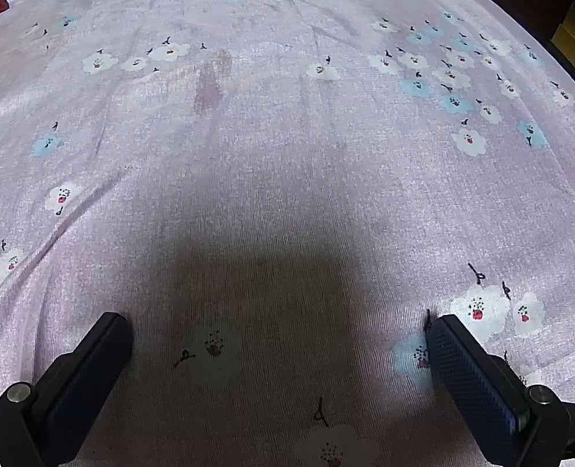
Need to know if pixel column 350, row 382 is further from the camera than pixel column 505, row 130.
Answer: no
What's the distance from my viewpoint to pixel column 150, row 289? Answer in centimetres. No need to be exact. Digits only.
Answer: 12
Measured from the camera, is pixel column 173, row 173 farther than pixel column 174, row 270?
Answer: yes
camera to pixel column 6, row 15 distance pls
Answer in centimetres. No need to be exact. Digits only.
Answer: 26
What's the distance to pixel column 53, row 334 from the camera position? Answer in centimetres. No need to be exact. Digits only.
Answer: 11
